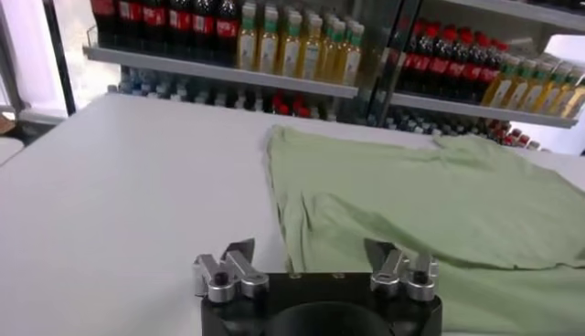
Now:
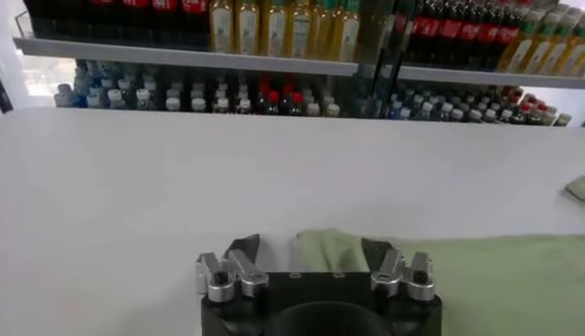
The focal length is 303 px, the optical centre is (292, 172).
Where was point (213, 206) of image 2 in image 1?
[232, 160]
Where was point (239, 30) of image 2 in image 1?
[260, 53]
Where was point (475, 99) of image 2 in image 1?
[465, 129]
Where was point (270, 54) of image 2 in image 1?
[284, 74]
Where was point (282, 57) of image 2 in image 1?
[294, 77]
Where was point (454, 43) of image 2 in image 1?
[442, 78]
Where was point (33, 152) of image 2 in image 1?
[119, 118]
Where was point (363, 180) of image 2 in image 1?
[335, 158]
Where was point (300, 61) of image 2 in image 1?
[308, 82]
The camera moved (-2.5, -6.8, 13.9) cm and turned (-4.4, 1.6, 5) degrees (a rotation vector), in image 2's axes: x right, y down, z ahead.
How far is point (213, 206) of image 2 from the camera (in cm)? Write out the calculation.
Match in image 1: (232, 160)
Lens distortion: small
Corrected for the turn = (232, 160) rotated by (4.4, -1.6, -5) degrees = (221, 142)
Shift in y = 142 - 206 = -64 px
Pixels from centre = 142 - 172 = -30 px
Depth = (focal length * move down - pixels from centre * move ahead) / shift = (303 * (-6.8) - (-30) * 13.9) / (-64) = (-2060.4 - (-417)) / (-64) = -1643.4 / (-64) = 25.7 cm
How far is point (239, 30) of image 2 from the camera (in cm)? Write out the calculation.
Match in image 1: (260, 53)
Lens distortion: small
Corrected for the turn = (260, 53) rotated by (4.4, -1.6, -5) degrees = (238, 29)
Shift in x = 238 - 239 = -1 px, too small to triangulate
Depth by eye ~ 81.1 cm
